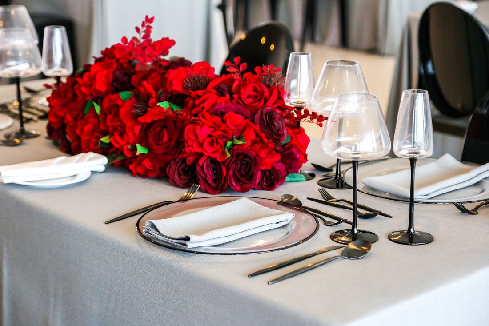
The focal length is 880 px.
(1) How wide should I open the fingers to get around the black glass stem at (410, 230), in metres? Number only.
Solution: 0.076
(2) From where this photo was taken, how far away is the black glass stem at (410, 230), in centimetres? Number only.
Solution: 156.7
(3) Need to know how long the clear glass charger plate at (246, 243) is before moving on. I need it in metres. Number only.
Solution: 0.319
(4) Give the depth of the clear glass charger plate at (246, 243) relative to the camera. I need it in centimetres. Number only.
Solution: 151.7
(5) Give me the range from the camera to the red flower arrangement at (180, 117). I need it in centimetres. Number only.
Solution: 180.2
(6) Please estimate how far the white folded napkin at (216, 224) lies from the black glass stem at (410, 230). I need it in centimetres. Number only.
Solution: 34.5
